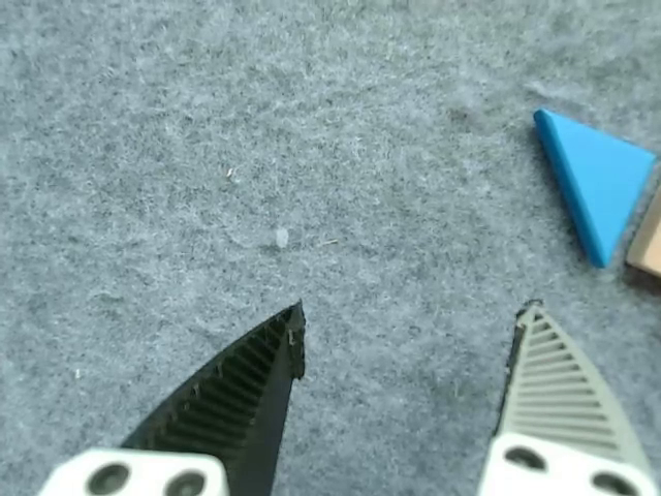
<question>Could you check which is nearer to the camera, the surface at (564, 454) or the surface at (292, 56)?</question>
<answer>The surface at (564, 454)</answer>
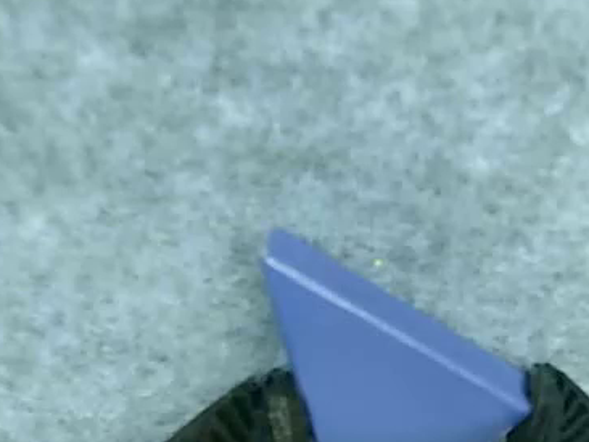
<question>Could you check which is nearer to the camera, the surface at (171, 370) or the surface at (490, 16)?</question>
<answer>The surface at (490, 16)</answer>
